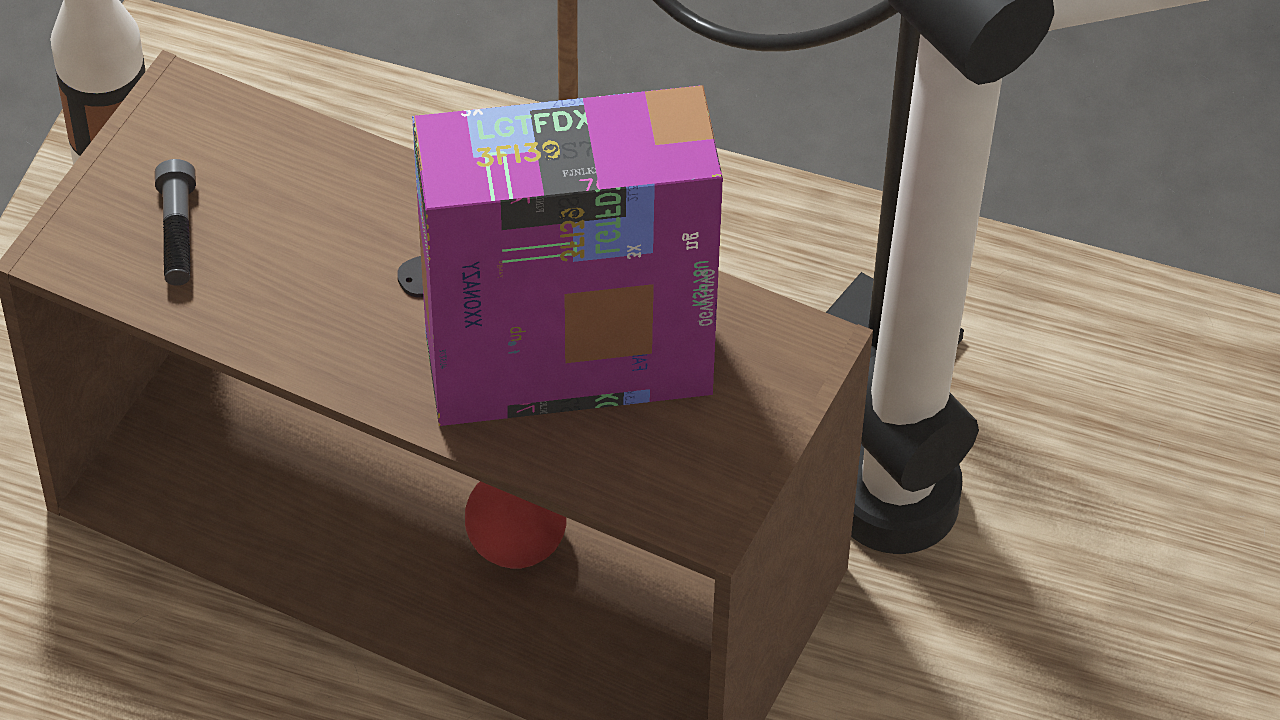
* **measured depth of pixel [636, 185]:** 1.89 m
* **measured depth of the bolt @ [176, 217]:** 2.11 m
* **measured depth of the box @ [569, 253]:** 1.93 m
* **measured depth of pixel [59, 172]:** 2.48 m
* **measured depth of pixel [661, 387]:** 2.04 m
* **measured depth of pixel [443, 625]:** 2.25 m
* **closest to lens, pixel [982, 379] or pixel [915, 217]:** pixel [915, 217]
